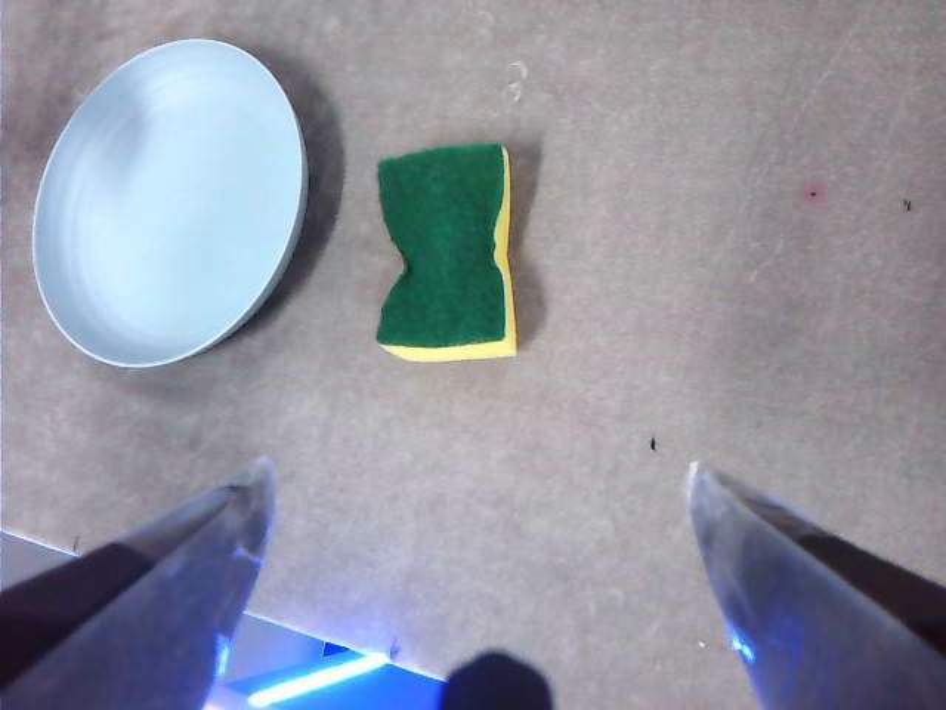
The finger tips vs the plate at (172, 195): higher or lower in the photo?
In the photo, the finger tips appear lower than the plate at (172, 195).
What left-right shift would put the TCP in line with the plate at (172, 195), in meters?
0.194 meters to the left, more or less.
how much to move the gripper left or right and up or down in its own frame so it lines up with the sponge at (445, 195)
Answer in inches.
Move 0.7 inches to the left and 1.0 inches up.
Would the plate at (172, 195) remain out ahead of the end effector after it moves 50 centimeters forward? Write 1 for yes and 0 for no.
0
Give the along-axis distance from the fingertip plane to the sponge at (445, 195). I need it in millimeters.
214 millimeters.
